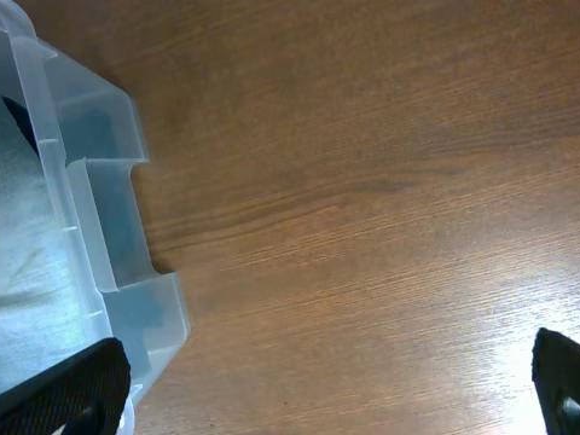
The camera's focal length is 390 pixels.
Operator: What's the depth of the spot at pixel (372, 131) in this frame?
Robot: 32.8 cm
Operator: Straight-line distance, the spot at pixel (79, 53) to the spot at pixel (415, 219)?
Robot: 33.8 cm
Operator: How far from the spot at pixel (344, 340) is the spot at pixel (372, 131)?
Robot: 18.4 cm
Operator: How far does the spot at pixel (228, 179) sit from the spot at pixel (268, 244)?
Robot: 6.8 cm
Operator: Please report the distance between the lens and the spot at pixel (412, 242).
Robot: 32.9 cm
Operator: Compute the depth of the spot at pixel (415, 219) in camera coordinates.
Robot: 32.8 cm
Operator: Report the depth value at the spot at pixel (228, 179).
Robot: 35.2 cm
